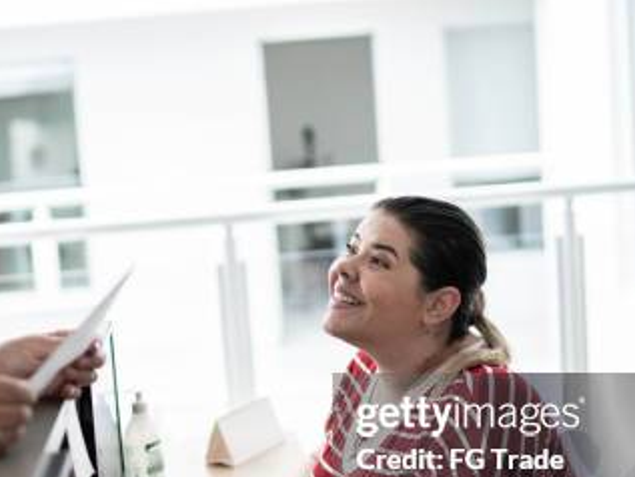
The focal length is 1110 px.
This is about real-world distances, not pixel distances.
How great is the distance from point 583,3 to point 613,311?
63.6 inches

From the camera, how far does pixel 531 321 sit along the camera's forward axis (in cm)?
355

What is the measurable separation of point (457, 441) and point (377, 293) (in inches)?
11.3

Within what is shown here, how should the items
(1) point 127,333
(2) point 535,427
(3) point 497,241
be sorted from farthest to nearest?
(3) point 497,241
(1) point 127,333
(2) point 535,427

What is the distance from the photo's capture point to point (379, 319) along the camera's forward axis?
5.54 feet

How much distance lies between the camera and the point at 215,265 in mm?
3137

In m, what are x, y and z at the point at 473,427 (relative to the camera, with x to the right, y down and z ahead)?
(0.21, 0.25, 1.51)

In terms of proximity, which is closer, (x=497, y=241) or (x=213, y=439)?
(x=213, y=439)

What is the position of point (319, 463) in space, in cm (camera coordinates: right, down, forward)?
(0, 36, 178)

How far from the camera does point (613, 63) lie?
5496mm

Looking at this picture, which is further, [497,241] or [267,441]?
[497,241]

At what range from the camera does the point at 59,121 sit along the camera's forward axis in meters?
7.48

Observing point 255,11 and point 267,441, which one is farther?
point 255,11

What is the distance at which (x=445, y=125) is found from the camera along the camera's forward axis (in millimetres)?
7424

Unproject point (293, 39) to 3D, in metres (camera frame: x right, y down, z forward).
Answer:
(-0.16, -1.29, 7.29)

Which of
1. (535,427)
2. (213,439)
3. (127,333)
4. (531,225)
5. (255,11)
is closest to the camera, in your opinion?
(535,427)

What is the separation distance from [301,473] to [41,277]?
2.90 m

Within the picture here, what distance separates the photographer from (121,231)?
293 cm

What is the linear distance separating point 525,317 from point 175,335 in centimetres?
114

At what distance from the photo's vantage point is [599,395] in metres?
3.34

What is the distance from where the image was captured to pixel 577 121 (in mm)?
6046

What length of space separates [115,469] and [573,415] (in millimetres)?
1353

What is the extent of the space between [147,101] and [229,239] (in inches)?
173
